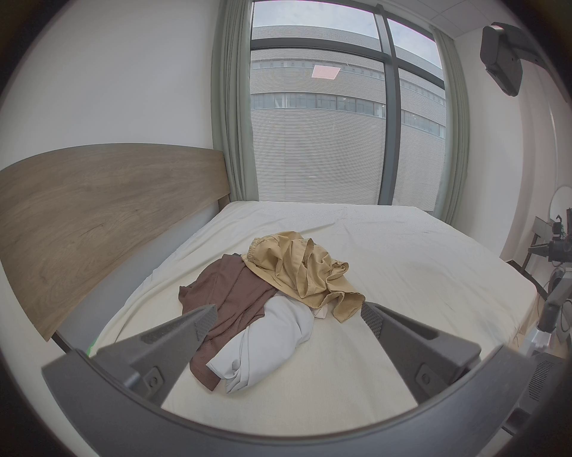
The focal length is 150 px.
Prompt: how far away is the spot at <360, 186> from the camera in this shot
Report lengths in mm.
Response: It's 1497 mm away.

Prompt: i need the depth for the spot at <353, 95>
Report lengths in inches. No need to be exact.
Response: Around 44 in.

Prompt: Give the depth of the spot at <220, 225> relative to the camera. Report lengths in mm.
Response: Estimated at 877 mm.

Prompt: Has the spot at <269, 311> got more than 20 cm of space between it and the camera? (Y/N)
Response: Y

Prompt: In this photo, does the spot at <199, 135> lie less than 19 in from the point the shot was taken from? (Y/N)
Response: N

